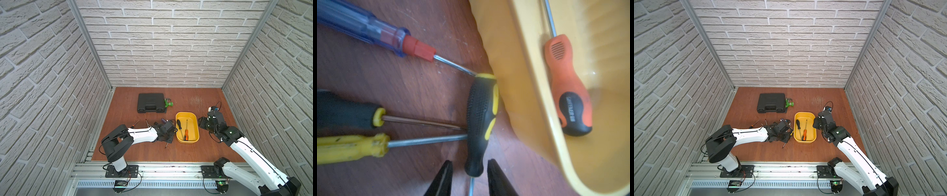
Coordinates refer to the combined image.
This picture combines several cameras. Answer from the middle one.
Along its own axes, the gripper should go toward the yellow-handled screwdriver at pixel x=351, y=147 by 3in to the left and 1in up.
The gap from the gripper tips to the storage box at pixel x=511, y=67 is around 3in.
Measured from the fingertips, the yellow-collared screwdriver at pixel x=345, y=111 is 4in away.
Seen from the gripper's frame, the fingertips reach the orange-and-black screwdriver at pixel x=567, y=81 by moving 4in to the right, 2in up and 2in forward.
